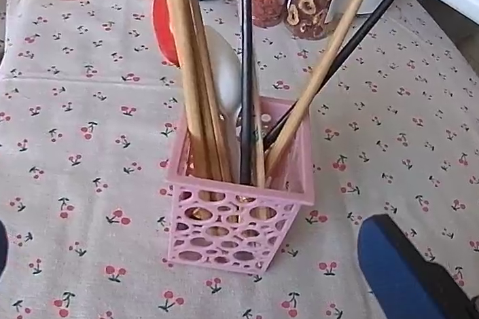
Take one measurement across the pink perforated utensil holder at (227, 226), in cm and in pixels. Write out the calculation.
Physical span ≈ 7.4 cm
Edge pixels: (171, 193), (313, 195)
Span in the image = √((313 − 171)² + (195 − 193)²) = 142 px
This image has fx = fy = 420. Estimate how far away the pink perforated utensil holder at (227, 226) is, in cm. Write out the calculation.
Depth = focal length × physical span ÷ span in the image = 420 × 7.4 ÷ 142 = 21.9 cm
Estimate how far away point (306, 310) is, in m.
0.248
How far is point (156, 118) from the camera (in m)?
0.370
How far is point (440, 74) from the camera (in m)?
0.456
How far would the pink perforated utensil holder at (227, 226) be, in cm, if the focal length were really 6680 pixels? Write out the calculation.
Depth = focal length × physical span ÷ span in the image = 6680 × 7.4 ÷ 142 = 348.1 cm
